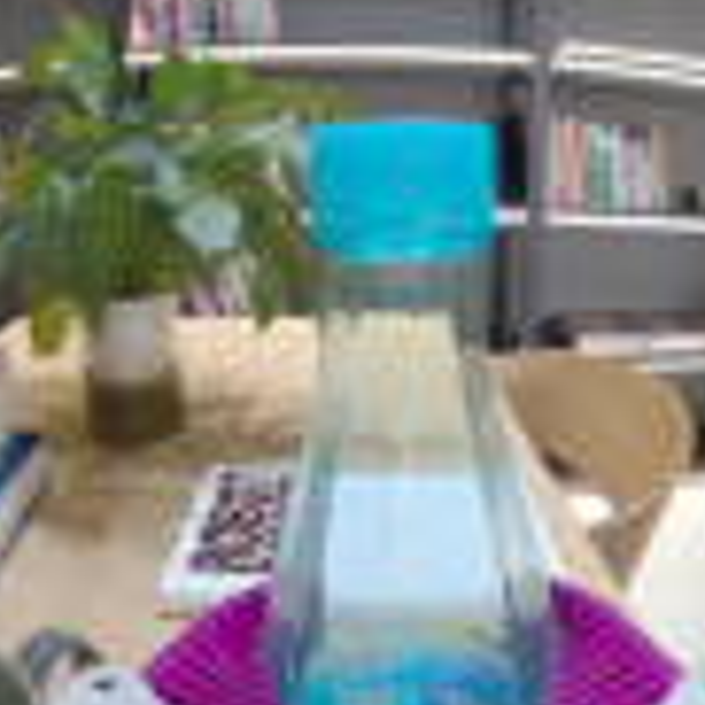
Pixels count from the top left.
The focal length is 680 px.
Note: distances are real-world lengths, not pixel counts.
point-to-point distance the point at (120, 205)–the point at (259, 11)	1479 millimetres
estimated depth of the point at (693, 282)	2117 millimetres
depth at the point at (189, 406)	682 millimetres
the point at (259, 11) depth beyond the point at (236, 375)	917 millimetres
